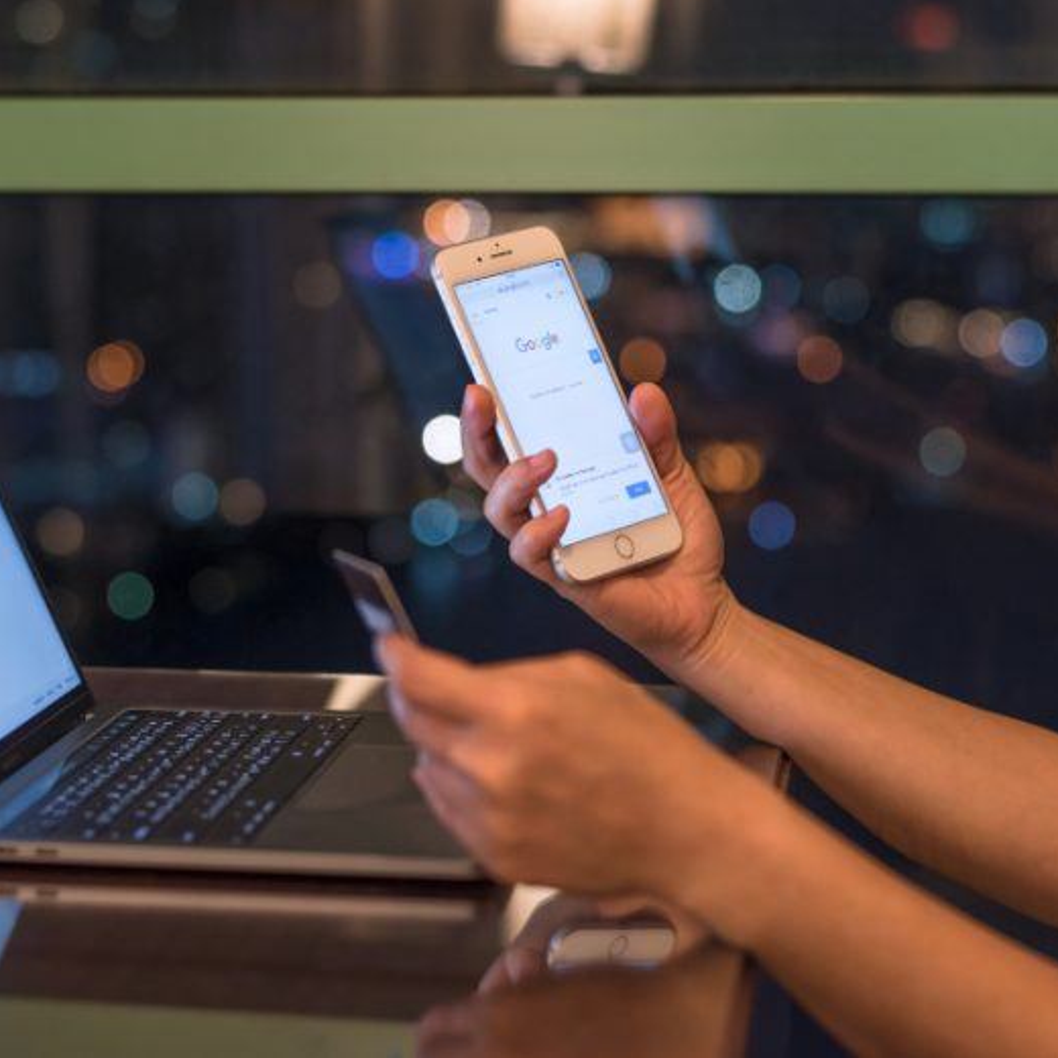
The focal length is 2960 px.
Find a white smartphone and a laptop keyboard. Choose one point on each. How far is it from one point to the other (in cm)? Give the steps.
White smartphone: at (556, 397), depth ≈ 128.0 cm
Laptop keyboard: at (186, 776), depth ≈ 114.7 cm
Difference in the image plane ≈ 21.5 cm
Depth difference = 128.0 - 114.7 = 13.3 cm
Straight-line distance = sqrt(difference in the image plane^2 + depth difference^2) = sqrt(21.5^2 + 13.3^2) = 25.3 cm
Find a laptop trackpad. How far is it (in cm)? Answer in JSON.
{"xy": [363, 808], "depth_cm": 111.2}
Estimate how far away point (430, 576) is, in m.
1.553
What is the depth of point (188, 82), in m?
1.515
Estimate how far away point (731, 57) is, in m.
1.474
